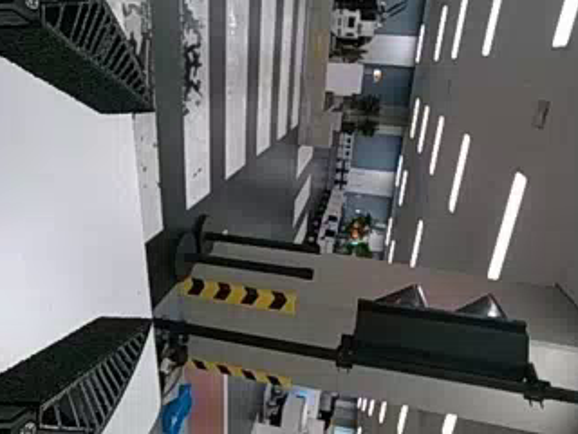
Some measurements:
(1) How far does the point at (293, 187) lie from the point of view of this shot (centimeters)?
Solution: 678 cm or so.
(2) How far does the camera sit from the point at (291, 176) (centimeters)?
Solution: It's roughly 649 cm from the lens.
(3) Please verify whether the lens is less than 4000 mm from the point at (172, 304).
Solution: Yep.
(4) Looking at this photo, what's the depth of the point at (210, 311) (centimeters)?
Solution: Depth: 269 cm.
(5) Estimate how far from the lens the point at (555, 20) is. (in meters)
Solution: It's about 3.56 m away.
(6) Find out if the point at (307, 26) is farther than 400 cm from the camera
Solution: Yep.
